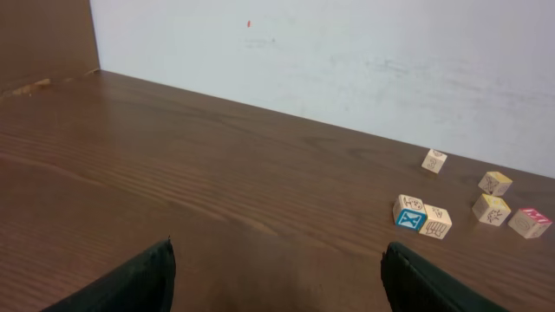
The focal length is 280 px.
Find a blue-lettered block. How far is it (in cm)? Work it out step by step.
Position in the image: (409, 212)
Endpoints: (406, 226), (413, 198)
Apparent span = √((413 − 406)² + (226 − 198)²) = 29 px
Real span ≈ 3.9 cm
Depth = focal length × real span / apparent span = 280 × 3.9 / 29 = 37.7 cm
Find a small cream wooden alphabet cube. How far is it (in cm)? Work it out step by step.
Position in the image: (492, 211)
Endpoints: (482, 221), (500, 198)
Apparent span = √((500 − 482)² + (221 − 198)²) = 29 px
Real span ≈ 4.2 cm
Depth = focal length × real span / apparent span = 280 × 4.2 / 29 = 40.6 cm
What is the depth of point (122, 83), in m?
0.626
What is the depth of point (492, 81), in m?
0.509
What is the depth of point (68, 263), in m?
0.253
